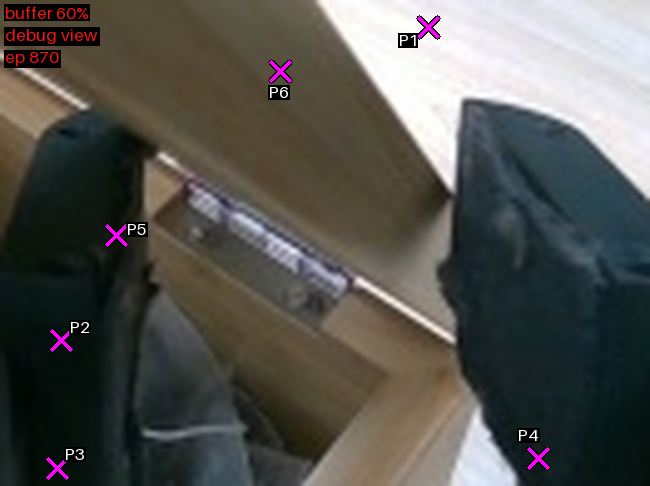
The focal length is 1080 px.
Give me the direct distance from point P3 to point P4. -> approx. 37 millimetres
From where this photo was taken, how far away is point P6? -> approx. 75 millimetres
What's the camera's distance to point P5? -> approx. 78 millimetres
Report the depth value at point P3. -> approx. 75 millimetres
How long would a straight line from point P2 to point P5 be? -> approx. 10 millimetres
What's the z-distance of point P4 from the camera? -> approx. 88 millimetres
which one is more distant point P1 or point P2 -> point P1
